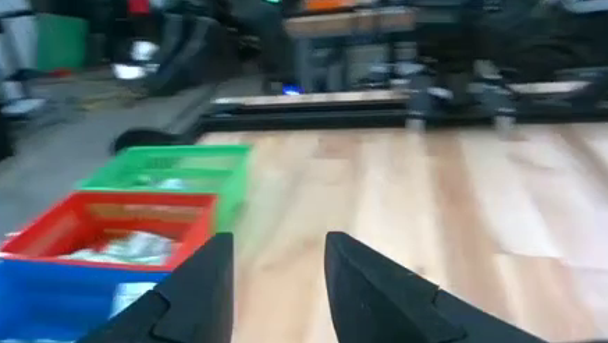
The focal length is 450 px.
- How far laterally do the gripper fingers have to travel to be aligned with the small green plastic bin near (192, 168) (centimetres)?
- 7 centimetres left or so.
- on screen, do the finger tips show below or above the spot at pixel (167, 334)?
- The finger tips appear above the spot at pixel (167, 334) in the shot.
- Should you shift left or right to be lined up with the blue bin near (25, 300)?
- Should be left.
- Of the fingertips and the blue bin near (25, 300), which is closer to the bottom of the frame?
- The blue bin near (25, 300) is closer to the bottom edge than the fingertips.
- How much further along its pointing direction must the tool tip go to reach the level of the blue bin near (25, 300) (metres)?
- It's 0.19 metres.
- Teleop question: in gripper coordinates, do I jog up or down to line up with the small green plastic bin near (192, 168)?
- Move down.
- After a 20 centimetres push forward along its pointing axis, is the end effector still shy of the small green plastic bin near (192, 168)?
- Yes.
